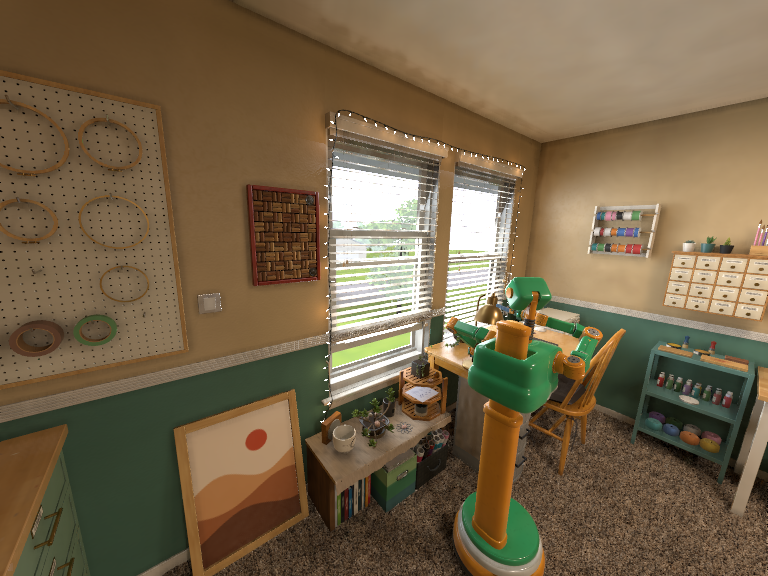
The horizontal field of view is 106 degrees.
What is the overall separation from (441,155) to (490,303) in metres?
1.033

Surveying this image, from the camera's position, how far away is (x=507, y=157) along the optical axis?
8.165ft

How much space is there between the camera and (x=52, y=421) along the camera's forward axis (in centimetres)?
102.4

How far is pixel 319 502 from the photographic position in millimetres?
1604

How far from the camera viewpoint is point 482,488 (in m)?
1.309

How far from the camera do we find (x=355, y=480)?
57.72 inches

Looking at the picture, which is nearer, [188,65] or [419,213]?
[188,65]

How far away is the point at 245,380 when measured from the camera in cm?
142.2

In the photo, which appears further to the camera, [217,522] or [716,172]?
[716,172]

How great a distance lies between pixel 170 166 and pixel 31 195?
0.390 metres

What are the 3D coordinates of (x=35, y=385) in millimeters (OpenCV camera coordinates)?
(-1187, 332, 984)

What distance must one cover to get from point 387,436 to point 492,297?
1.016 meters

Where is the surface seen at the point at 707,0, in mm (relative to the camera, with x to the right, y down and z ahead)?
(1195, -1062, 1067)

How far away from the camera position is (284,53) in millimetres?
1282

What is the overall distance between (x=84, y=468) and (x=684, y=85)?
3471 mm

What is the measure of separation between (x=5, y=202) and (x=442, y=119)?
80.94 inches

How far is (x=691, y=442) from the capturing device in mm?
2008

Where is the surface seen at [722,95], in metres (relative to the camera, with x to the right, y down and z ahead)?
(2.078, -1.182, 1.773)

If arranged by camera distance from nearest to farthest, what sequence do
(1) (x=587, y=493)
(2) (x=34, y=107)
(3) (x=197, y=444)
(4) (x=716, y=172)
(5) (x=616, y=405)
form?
1. (2) (x=34, y=107)
2. (3) (x=197, y=444)
3. (1) (x=587, y=493)
4. (4) (x=716, y=172)
5. (5) (x=616, y=405)

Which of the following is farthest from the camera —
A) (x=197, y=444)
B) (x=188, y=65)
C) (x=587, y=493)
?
(x=587, y=493)

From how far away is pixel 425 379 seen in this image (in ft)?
6.111

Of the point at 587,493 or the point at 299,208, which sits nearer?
the point at 299,208

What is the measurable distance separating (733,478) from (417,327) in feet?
7.647
